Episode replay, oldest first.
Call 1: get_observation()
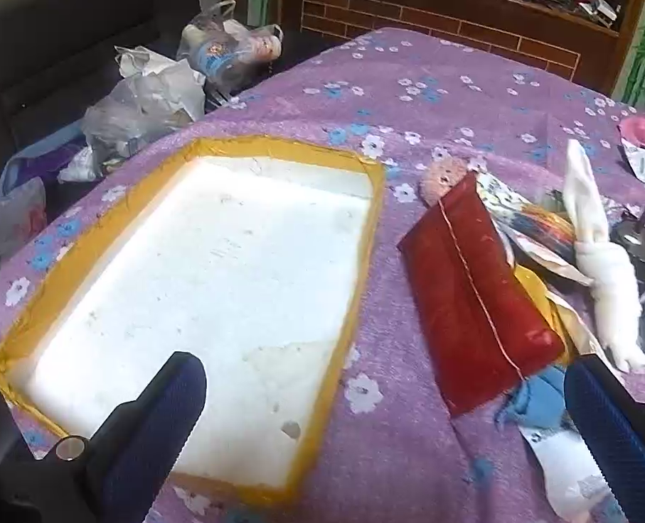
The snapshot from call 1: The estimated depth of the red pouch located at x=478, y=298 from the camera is ten inches.
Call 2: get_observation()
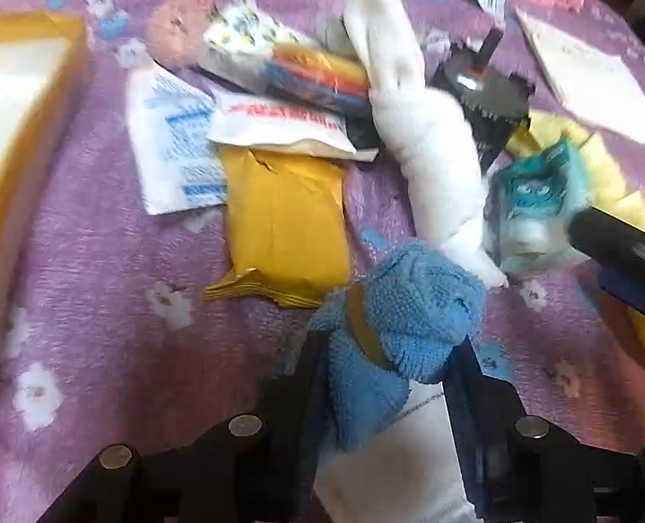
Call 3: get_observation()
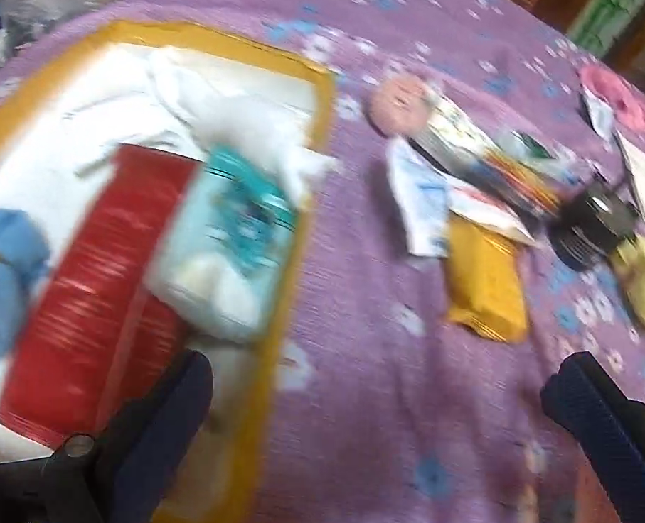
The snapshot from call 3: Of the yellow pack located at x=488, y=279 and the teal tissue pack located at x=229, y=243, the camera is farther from the yellow pack.
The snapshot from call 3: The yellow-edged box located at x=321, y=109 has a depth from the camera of eleven inches.
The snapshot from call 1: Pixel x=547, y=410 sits nine inches from the camera.
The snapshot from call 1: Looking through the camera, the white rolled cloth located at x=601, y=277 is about eleven inches away.
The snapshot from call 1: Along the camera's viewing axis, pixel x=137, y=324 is ten inches out.
